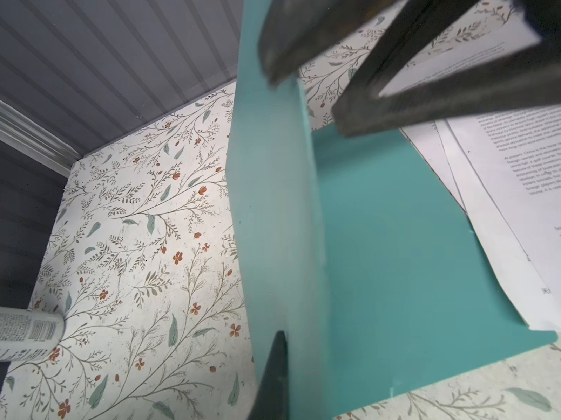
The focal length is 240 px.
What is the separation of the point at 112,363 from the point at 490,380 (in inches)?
15.81

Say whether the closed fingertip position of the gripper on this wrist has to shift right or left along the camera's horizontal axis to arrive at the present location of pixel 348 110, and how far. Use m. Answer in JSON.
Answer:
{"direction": "right", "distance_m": 0.025}

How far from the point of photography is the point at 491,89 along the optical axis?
0.06 m

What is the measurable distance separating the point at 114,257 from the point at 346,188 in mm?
372

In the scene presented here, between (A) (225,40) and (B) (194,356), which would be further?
(A) (225,40)

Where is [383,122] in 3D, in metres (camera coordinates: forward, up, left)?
(0.082, 0.029, -0.036)

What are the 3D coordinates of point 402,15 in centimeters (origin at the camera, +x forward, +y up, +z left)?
(8.2, 6.4, -4.3)

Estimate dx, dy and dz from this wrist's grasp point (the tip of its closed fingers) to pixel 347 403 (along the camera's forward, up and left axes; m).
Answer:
(0.113, -0.109, -0.058)

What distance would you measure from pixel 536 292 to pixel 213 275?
12.92 inches

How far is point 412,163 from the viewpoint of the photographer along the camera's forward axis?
28.5cm

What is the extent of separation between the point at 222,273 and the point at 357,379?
185 millimetres

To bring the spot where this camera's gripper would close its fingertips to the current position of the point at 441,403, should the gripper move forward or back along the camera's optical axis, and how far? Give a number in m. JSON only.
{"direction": "forward", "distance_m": 0.094}

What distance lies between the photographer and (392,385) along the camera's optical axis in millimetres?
202

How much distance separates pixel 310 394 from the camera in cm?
6.3

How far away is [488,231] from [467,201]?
0.03m

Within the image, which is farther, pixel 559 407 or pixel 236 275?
pixel 236 275

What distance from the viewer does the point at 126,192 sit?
0.45 m

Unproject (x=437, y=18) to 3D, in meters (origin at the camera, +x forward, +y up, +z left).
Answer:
(0.077, 0.060, -0.053)

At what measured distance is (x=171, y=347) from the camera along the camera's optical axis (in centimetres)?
28.6

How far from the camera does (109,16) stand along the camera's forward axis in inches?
16.38

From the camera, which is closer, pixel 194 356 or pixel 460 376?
pixel 460 376

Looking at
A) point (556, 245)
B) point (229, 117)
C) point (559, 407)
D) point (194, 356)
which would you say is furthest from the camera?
point (229, 117)

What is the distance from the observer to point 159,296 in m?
0.32

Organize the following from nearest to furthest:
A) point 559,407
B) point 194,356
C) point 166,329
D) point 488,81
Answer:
point 488,81 → point 559,407 → point 194,356 → point 166,329

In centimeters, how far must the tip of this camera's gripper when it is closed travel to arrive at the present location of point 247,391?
19.1

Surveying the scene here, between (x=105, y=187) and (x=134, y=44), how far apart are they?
0.26 metres

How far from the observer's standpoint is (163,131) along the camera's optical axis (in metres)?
0.50
